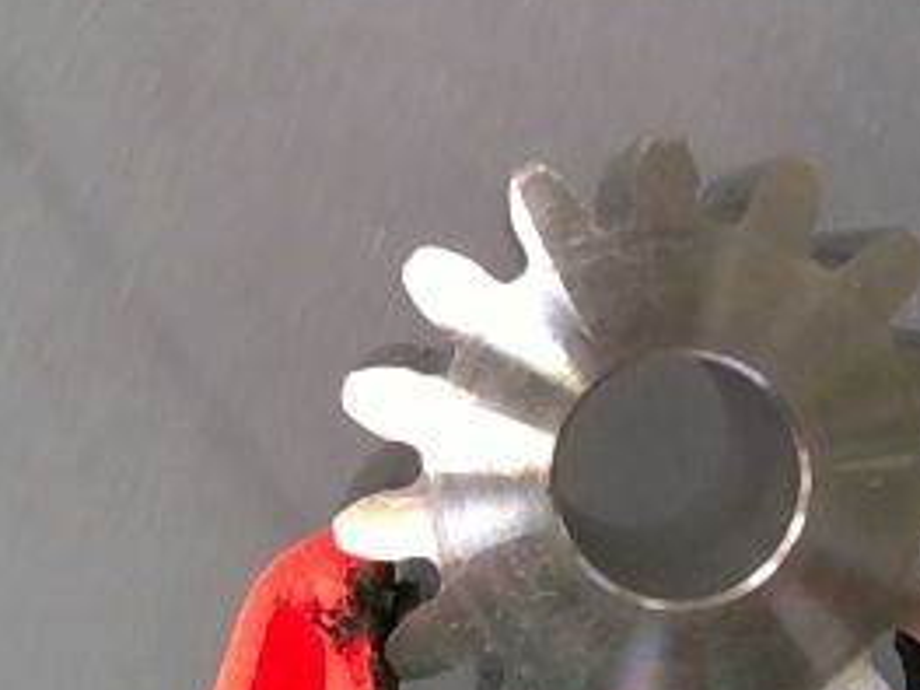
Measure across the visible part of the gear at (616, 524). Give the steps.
Physical span: about 3.6 cm
Edges: (424, 674), (897, 308)
Span in the image = sqrt((897 - 424)^2 + (674 - 308)^2) = 598 px
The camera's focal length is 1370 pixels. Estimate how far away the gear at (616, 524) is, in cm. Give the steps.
Distance from the camera = focal length * physical span / span in the image = 1370 * 3.6 / 598 = 8.2 cm
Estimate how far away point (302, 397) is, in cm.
17.4
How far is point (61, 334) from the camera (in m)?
0.175
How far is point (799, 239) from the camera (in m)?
0.084
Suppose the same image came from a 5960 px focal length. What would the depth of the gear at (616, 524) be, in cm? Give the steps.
Distance from the camera = focal length * physical span / span in the image = 5960 * 3.6 / 598 = 35.9 cm
